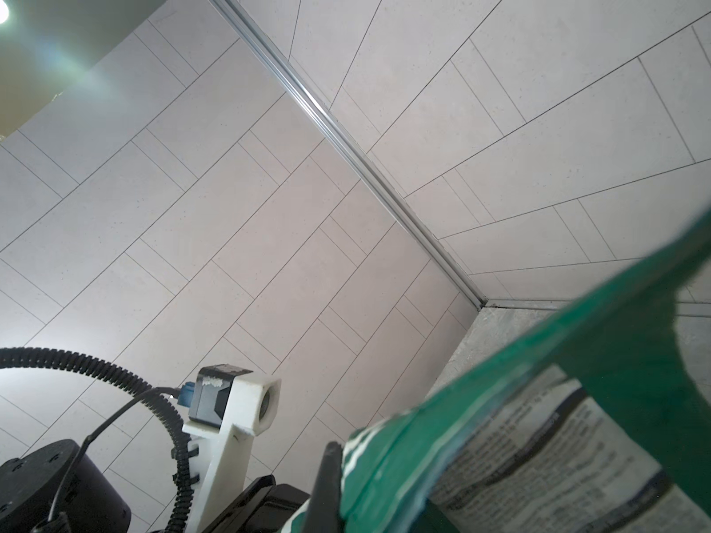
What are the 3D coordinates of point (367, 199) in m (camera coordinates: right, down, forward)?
(0.027, -0.151, 0.751)

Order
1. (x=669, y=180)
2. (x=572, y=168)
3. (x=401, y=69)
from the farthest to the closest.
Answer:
(x=401, y=69) > (x=572, y=168) > (x=669, y=180)

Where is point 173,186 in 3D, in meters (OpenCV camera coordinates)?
(-0.379, -0.152, 0.617)

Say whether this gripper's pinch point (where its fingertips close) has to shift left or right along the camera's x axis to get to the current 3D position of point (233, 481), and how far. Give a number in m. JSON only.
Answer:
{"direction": "left", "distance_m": 0.080}

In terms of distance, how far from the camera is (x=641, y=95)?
32.5 centimetres

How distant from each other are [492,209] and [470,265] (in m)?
0.204

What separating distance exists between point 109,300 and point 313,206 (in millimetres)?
447

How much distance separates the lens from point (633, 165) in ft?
1.229

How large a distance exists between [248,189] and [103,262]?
12.11 inches

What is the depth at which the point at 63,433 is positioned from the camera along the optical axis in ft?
1.688

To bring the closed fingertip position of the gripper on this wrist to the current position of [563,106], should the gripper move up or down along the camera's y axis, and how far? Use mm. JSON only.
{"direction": "up", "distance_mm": 234}

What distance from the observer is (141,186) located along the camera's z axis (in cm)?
59.8

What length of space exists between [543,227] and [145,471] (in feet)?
2.829

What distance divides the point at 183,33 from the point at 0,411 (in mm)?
749

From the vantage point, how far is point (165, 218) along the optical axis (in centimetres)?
60.8

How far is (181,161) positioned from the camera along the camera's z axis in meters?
0.625

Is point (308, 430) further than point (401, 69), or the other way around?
point (308, 430)

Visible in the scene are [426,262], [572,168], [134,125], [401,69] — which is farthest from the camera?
[426,262]

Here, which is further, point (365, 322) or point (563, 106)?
point (365, 322)

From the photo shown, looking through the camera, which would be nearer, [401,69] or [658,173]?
[658,173]

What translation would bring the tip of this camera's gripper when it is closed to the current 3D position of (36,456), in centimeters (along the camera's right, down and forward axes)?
(-21.1, 6.3, 9.5)

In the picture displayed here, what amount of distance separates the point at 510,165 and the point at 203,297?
0.616 metres

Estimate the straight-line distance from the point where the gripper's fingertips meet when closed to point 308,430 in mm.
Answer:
657

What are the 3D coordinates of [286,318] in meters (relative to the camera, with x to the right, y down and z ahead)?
(-0.159, 0.114, 0.672)

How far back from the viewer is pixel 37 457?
7.31 inches

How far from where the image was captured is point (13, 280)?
517mm

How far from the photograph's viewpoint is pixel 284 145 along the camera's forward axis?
0.695 metres
